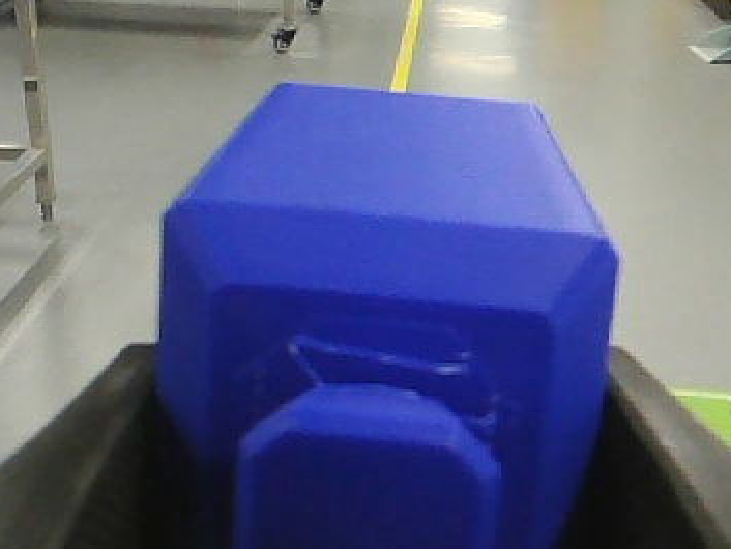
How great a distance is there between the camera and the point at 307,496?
94mm

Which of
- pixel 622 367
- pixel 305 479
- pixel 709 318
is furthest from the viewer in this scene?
pixel 709 318

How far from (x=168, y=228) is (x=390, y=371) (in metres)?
0.03

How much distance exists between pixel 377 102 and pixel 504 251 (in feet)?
0.21

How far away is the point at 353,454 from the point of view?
92mm

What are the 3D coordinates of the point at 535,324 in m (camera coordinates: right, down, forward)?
(0.016, 0.005, 0.095)

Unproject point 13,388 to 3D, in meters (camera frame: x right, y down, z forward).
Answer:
(-0.650, 0.208, 1.956)

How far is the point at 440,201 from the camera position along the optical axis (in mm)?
111

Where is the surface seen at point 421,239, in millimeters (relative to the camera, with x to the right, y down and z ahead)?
(6, -4, 104)

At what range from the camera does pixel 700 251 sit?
2536 mm

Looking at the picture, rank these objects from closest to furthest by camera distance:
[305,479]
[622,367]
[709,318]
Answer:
[305,479] → [622,367] → [709,318]

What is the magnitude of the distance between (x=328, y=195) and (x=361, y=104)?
4.9 cm

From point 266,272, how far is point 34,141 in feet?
8.41

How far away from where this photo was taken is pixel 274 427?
0.310 feet

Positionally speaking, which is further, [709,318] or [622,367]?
[709,318]

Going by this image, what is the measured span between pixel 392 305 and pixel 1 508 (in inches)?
1.47

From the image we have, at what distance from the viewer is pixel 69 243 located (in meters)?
2.49

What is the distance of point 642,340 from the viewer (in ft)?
7.06

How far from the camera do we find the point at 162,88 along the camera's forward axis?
3598 millimetres

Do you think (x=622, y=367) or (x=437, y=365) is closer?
(x=437, y=365)

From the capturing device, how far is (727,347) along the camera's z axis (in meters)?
2.14

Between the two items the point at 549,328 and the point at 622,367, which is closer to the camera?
the point at 549,328
